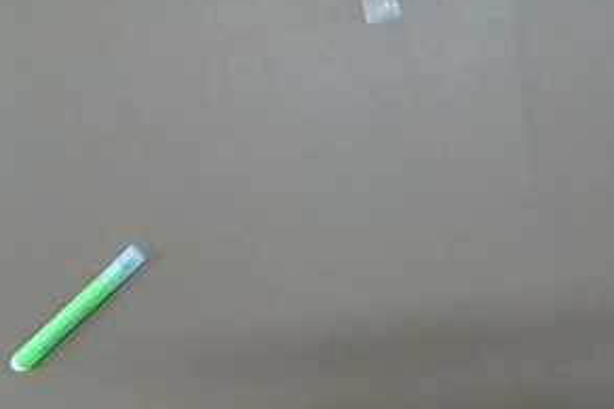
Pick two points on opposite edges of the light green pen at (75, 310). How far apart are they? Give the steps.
True size ≈ 13.4 cm
Edge pixels: (13, 369), (139, 251)
Apparent size = √((139 − 13)² + (369 − 251)²) = 173 px
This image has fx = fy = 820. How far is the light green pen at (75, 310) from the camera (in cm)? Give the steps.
Depth = focal length × true size ÷ apparent size = 820 × 13.4 ÷ 173 = 63.5 cm
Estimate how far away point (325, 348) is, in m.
0.597
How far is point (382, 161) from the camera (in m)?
0.579
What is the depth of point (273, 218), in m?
0.590
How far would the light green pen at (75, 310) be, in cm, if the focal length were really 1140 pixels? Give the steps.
Depth = focal length × true size ÷ apparent size = 1140 × 13.4 ÷ 173 = 88.3 cm
